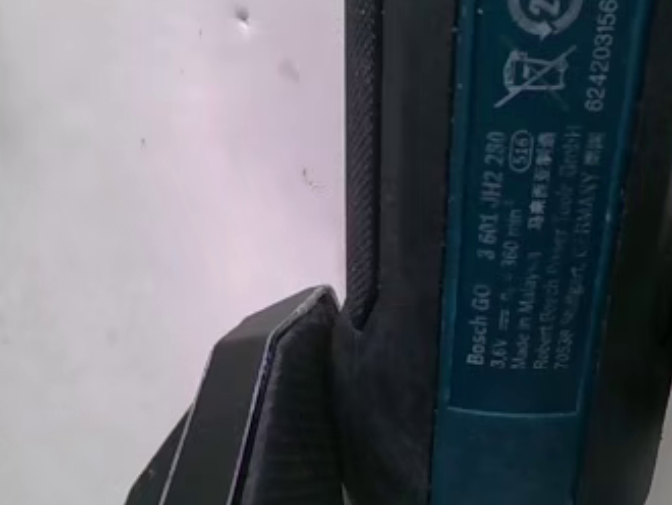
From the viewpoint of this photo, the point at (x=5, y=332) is 13.3 centimeters away.
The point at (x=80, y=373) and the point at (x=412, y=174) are 8.3 centimeters apart.
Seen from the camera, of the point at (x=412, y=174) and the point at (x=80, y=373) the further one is the point at (x=80, y=373).
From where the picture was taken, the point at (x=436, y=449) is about 7.9 centimeters away.
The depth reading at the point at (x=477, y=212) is 6.7 centimeters.
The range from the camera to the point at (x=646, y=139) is 6.4 centimeters.
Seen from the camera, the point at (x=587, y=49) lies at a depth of 6.1 centimeters.
